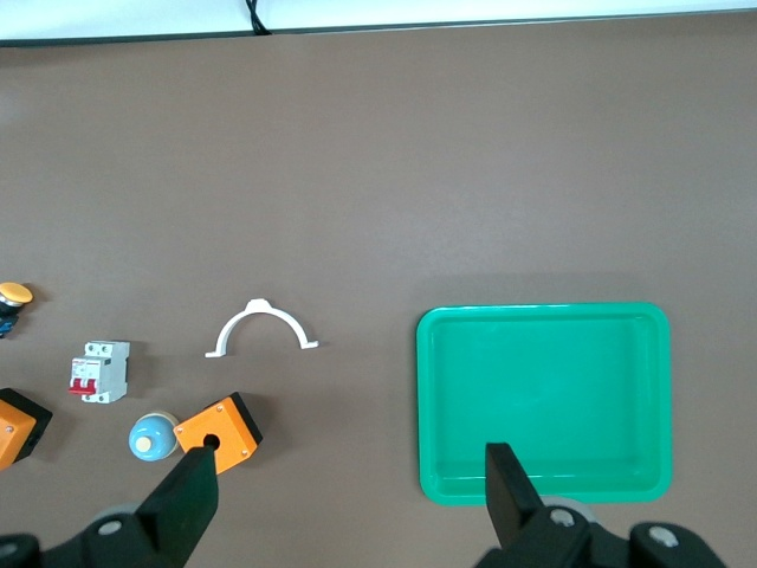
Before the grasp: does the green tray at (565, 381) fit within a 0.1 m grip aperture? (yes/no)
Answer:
No.
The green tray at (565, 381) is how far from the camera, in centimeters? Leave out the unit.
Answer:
62.7
